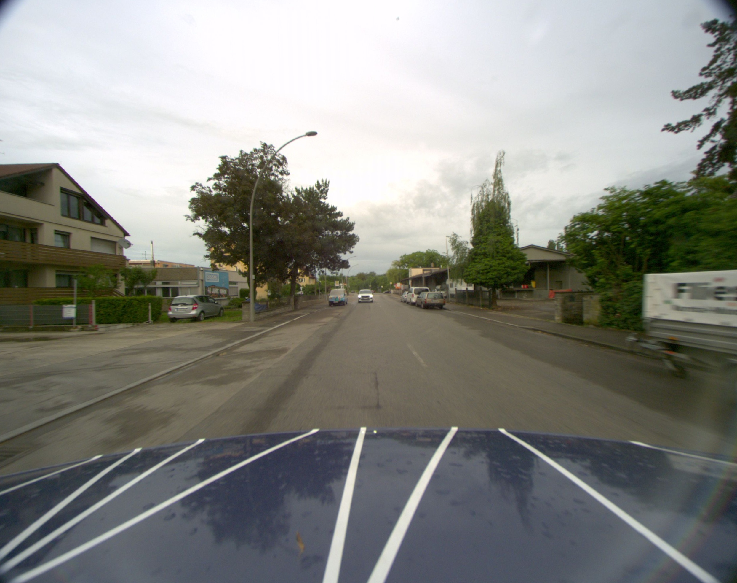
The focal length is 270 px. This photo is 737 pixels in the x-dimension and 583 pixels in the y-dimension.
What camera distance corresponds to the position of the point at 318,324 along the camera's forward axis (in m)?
13.8

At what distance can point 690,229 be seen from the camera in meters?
7.37

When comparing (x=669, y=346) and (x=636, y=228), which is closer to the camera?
(x=669, y=346)

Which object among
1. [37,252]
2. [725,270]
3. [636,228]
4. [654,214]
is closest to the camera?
[725,270]

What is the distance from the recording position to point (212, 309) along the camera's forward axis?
1693 cm

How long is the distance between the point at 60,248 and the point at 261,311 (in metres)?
14.4

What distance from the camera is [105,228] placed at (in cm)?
2070

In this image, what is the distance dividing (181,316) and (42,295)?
34.5ft

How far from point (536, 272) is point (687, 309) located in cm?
3562

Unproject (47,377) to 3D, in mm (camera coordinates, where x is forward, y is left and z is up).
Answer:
(5566, 6790, -1819)

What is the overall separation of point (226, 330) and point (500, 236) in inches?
725

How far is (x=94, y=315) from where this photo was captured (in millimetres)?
11564

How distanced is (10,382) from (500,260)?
851 inches

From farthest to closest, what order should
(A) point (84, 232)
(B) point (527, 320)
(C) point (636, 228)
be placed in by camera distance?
(A) point (84, 232), (B) point (527, 320), (C) point (636, 228)

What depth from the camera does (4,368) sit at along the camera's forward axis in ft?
20.8

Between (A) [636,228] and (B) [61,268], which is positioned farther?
(B) [61,268]

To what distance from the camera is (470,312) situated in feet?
61.0

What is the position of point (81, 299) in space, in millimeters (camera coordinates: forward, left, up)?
(16587, 18023, -479)

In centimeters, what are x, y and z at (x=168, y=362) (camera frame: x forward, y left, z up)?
(677, 511, -181)

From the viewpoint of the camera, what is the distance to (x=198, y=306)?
1544cm

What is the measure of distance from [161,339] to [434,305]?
1753cm

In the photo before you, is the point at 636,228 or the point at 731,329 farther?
the point at 636,228

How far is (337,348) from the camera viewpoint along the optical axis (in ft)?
25.7
